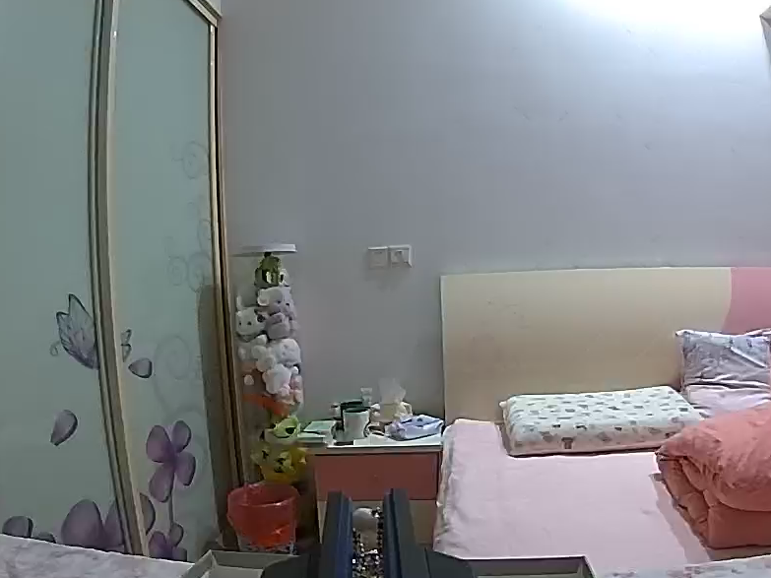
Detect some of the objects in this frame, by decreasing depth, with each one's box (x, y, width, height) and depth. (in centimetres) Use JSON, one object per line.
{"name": "nightstand", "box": [309, 433, 133, 112], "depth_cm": 207.9}
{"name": "red trash bin", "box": [226, 482, 72, 70], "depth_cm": 205.5}
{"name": "white patterned pillow", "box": [501, 386, 200, 69], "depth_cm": 180.8}

